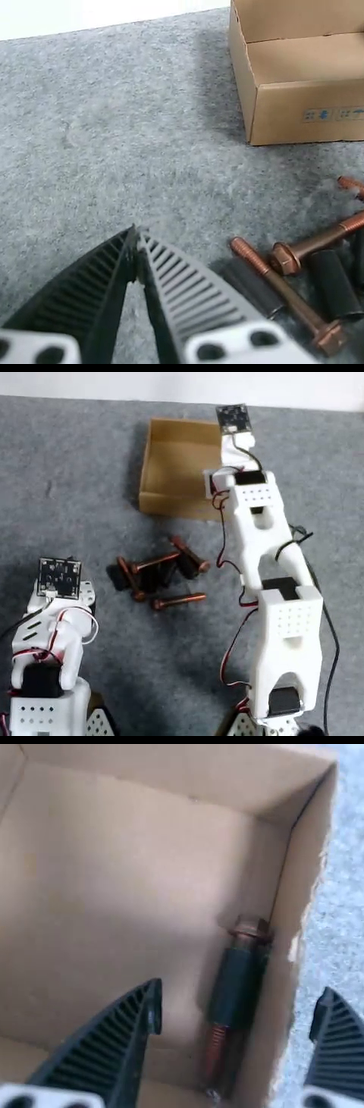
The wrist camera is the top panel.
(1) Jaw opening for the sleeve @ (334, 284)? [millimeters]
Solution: 16 mm, roughly.
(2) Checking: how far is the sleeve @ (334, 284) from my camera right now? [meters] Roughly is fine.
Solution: 0.17 m, roughly.
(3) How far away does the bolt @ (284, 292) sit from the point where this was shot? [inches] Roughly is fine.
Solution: Estimated at 7 in.
